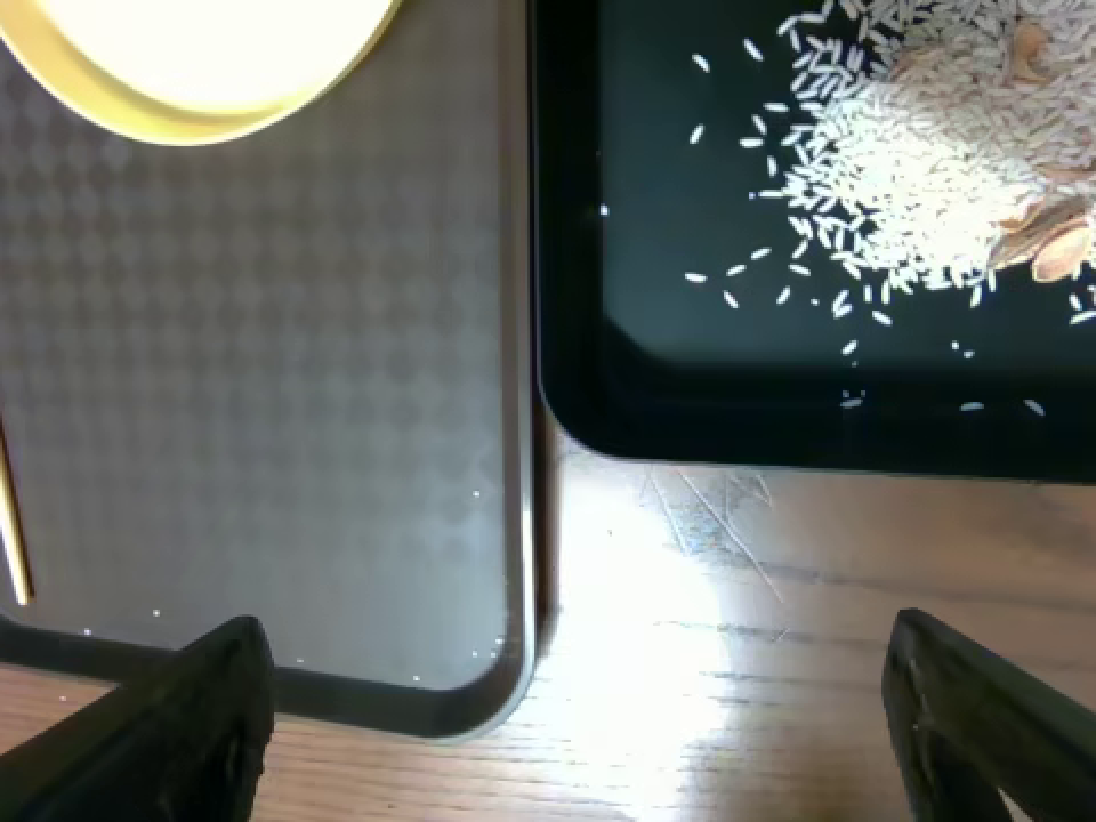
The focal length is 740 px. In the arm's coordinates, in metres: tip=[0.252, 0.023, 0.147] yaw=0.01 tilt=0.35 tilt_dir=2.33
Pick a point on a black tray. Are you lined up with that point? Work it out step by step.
Black tray: at (690, 380)
Spot straight below the gripper: (668, 456)
Gap right in the picture ~ 0.002 m
Gap up in the picture ~ 0.018 m
Picture right, in the arm's axes = (cos(yaw), sin(yaw)) = (cos(0.01), sin(0.01)) = (1.000, 0.010)
Picture up, in the arm's axes = (-sin(yaw), cos(yaw)) = (-0.010, 1.000)
Move = gap right * picture right + gap up * picture up = 0.002 * (1.000, 0.010) + 0.018 * (-0.010, 1.000) = (0.002, 0.018) m
Goal = tip + move = (0.252, 0.023) + (0.002, 0.018) = (0.254, 0.041) m
Length of the move = sqrt(0.002**2 + 0.018**2) = 0.018 m
Lined up (within 0.02 m)? 0.018 < 0.02, so yes
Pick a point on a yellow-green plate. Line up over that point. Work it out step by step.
Yellow-green plate: at (183, 71)
Spot straight below the gripper: (668, 456)
Gap right in the picture ~ -0.181 m
Gap up in the picture ~ 0.123 m
Picture right, in the arm's axes = (cos(yaw), sin(yaw)) = (cos(0.01), sin(0.01)) = (1.000, 0.010)
Picture up, in the arm's axes = (-sin(yaw), cos(yaw)) = (-0.010, 1.000)
Move = gap right * picture right + gap up * picture up = -0.181 * (1.000, 0.010) + 0.123 * (-0.010, 1.000) = (-0.182, 0.121) m
Goal = tip + move = (0.252, 0.023) + (-0.182, 0.121) = (0.070, 0.144) m
Length of the move = sqrt((-0.182)**2 + 0.121**2) = 0.219 m
Lined up already (within 0.02 m)? 0.219 >= 0.02, so no
